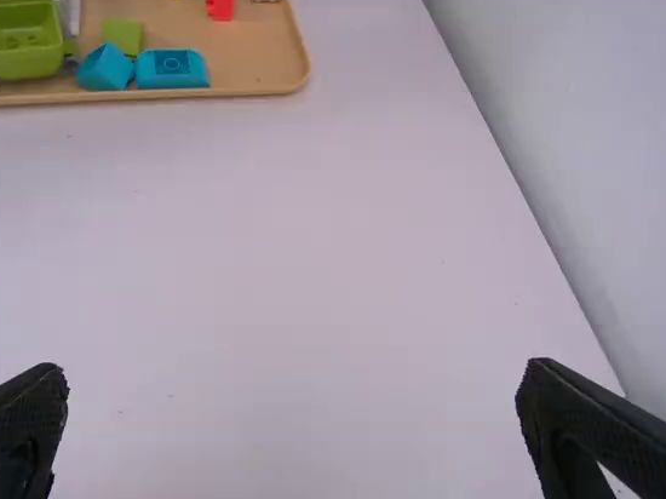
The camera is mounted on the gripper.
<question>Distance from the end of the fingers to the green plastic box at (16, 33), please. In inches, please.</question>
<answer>16.7 inches</answer>
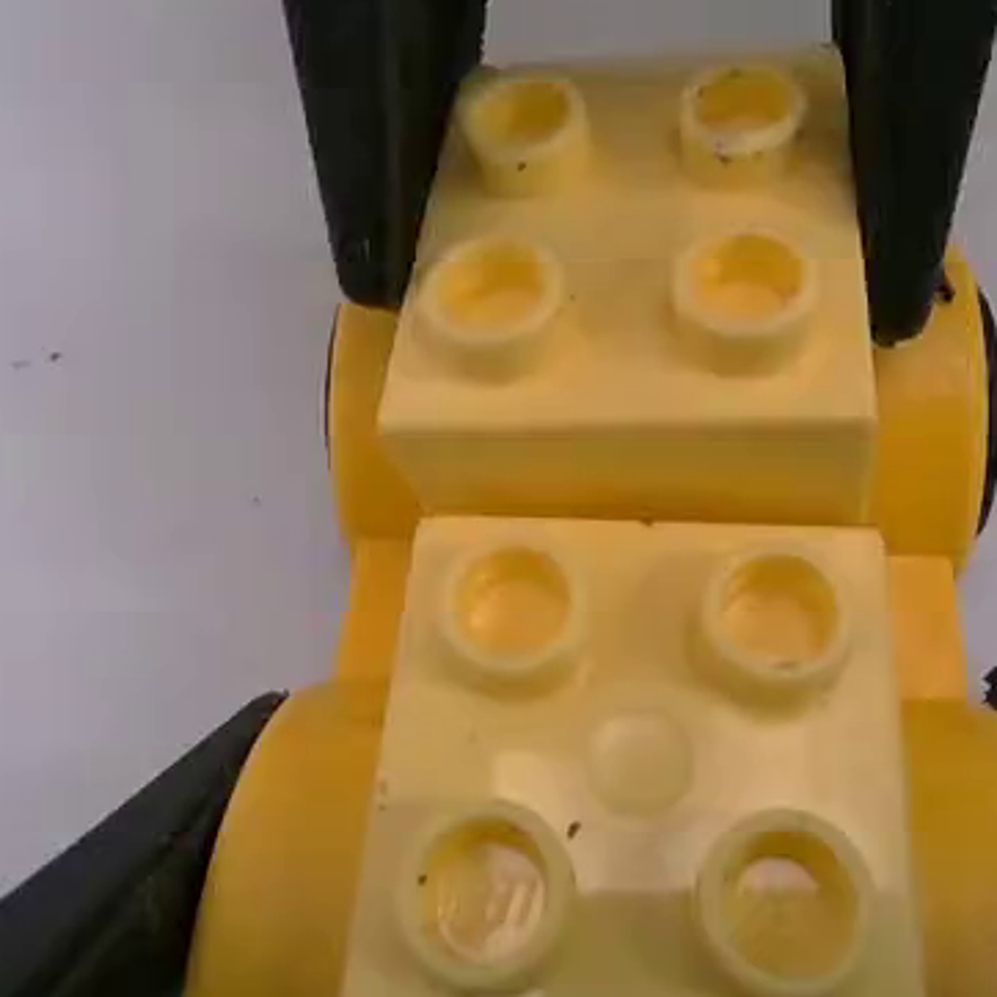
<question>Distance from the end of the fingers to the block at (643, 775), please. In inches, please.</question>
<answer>1.3 inches</answer>
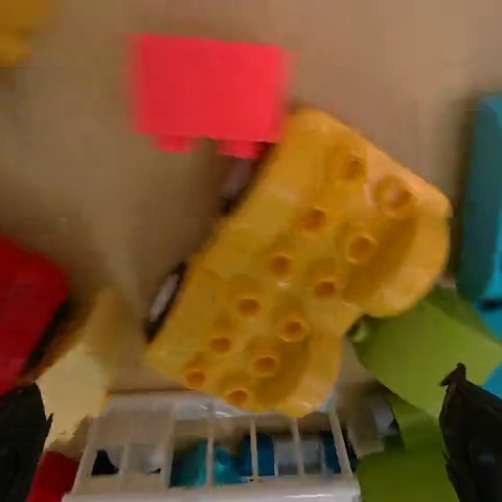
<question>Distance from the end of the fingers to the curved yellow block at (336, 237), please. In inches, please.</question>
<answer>1.9 inches</answer>
